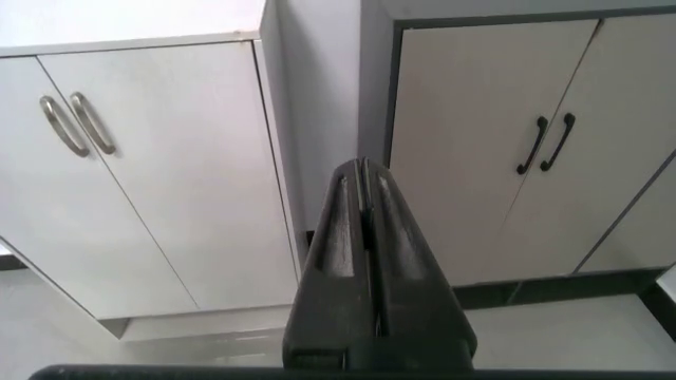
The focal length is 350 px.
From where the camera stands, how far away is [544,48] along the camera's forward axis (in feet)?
1.75

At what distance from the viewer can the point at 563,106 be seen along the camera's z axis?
625 millimetres

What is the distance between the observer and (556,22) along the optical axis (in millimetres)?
509

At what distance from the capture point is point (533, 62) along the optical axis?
0.55 meters

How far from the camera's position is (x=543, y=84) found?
0.58 meters

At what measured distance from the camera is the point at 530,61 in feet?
1.80

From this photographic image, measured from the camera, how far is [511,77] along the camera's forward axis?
56.2cm

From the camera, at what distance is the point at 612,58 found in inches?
22.52

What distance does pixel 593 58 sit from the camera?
1.854 feet

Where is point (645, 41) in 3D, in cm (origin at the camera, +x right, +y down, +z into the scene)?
(50.3, -23.9, 56.0)

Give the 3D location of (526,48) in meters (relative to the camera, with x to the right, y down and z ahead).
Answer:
(0.291, -0.216, 0.527)
